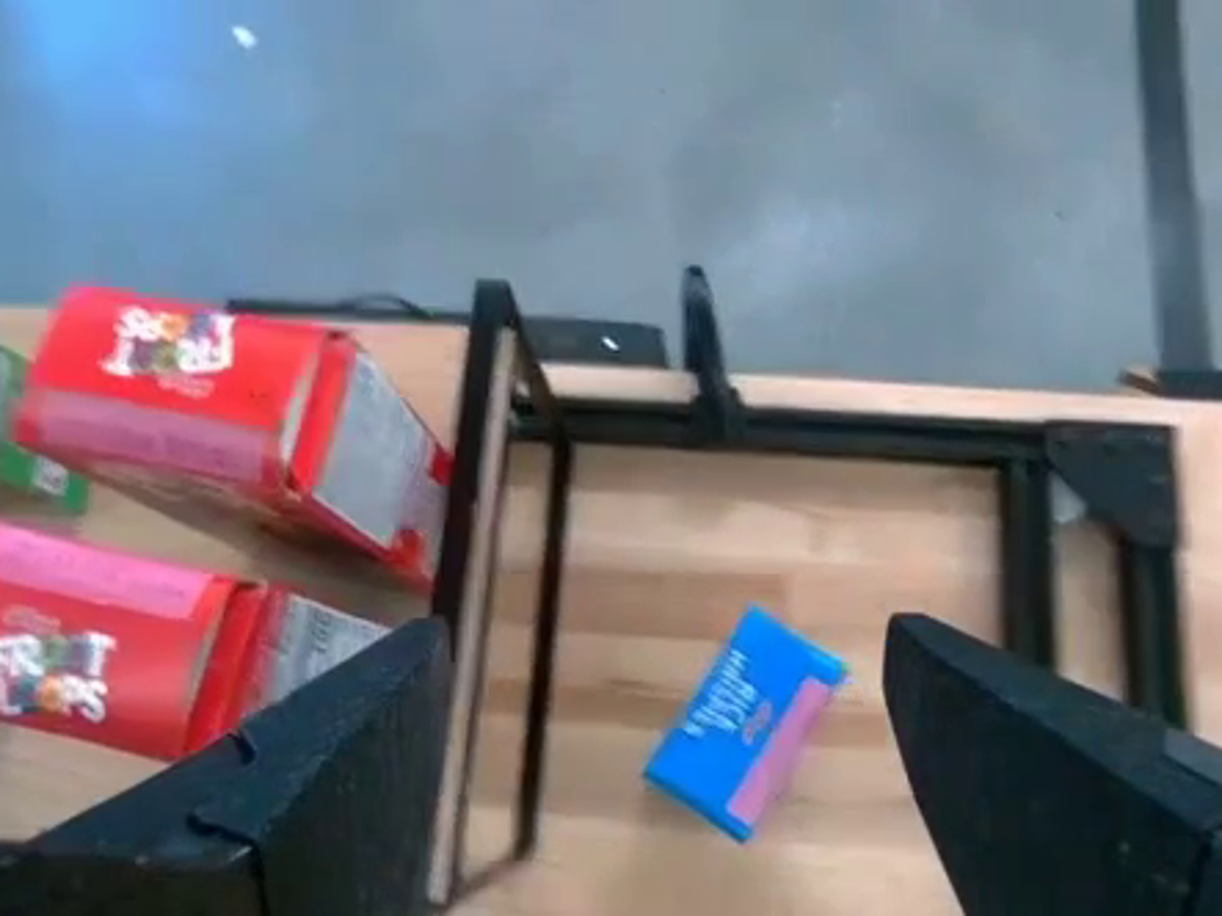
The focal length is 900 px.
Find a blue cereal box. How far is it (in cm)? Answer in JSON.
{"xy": [726, 757], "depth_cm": 30.4}
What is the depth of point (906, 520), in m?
0.44
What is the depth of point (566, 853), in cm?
41.9
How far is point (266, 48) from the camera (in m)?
1.65
